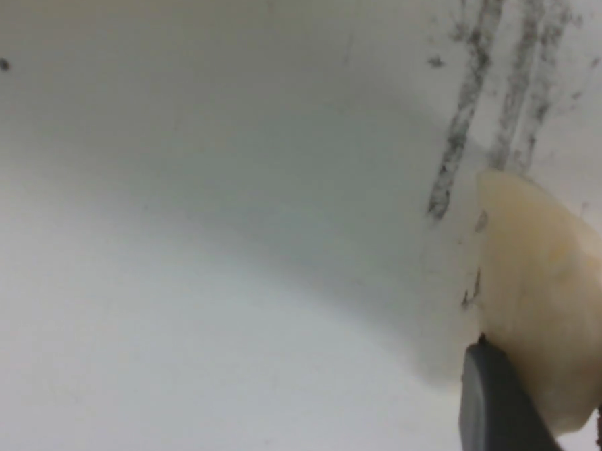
d(point [385, 274], the pale dumpling at [543, 281]) - 2.8 cm.
the pale dumpling at [543, 281] depth value - 10.6 cm.
camera-to-point [232, 66] distance - 10.8 cm.
point [384, 359] camera range - 11.9 cm.
lens-to-point [58, 384] distance - 13.1 cm.
point [530, 385] distance to camera - 10.7 cm.
